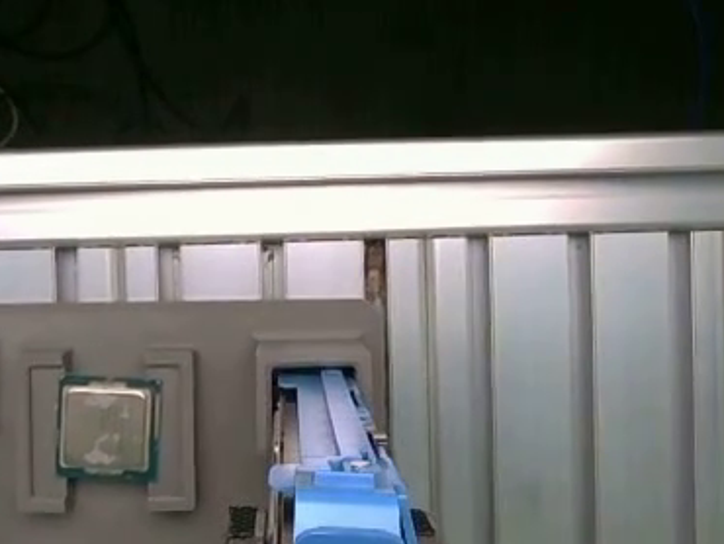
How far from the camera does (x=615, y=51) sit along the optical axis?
3.830 ft

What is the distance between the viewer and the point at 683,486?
0.32m

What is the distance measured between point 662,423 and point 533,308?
0.07 meters

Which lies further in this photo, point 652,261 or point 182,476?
point 652,261

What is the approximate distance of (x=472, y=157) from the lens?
30.3cm

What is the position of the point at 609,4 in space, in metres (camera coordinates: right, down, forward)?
(0.365, -0.397, 1.161)

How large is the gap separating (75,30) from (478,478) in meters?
1.00

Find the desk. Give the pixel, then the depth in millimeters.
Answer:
[648, 409], 316 millimeters

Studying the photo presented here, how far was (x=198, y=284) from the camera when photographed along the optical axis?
0.970ft

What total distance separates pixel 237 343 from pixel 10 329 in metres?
0.09

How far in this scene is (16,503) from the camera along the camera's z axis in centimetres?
27.5

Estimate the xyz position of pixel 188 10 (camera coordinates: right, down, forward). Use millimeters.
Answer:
(-252, -381, 1095)

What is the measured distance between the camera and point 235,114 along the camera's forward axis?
1109 millimetres

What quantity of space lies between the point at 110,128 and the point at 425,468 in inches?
36.29

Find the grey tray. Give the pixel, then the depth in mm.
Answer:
[208,329], 287 mm

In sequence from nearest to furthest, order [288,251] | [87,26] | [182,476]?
[182,476] < [288,251] < [87,26]

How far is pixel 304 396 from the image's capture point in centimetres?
21.7

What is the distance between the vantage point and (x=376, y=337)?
0.29m
